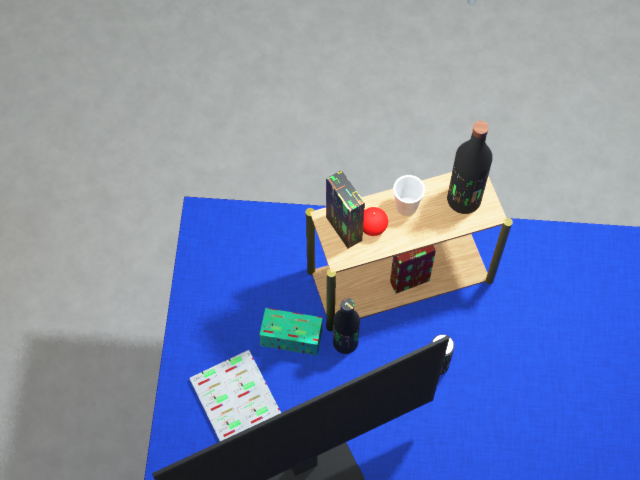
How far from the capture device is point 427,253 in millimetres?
2704

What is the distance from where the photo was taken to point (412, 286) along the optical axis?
2849mm

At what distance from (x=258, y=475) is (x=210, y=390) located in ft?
1.082

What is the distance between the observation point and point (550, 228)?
2934 mm

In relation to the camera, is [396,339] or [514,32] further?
[514,32]

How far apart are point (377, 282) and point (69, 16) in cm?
201.2

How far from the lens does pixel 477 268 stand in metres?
2.879

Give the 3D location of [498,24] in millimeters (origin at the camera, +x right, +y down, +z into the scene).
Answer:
(645, -778, 4303)

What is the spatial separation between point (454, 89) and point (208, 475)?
2230 mm

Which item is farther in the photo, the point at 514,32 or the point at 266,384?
the point at 514,32

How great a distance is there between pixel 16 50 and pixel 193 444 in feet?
6.852

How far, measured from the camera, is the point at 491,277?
283.2cm

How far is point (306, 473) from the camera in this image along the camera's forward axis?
265.8 cm

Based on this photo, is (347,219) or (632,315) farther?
(632,315)

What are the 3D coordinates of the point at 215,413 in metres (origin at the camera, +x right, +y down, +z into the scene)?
(-0.238, 0.395, 2.715)

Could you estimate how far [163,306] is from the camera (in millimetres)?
3823

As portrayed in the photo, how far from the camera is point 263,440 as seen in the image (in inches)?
89.49
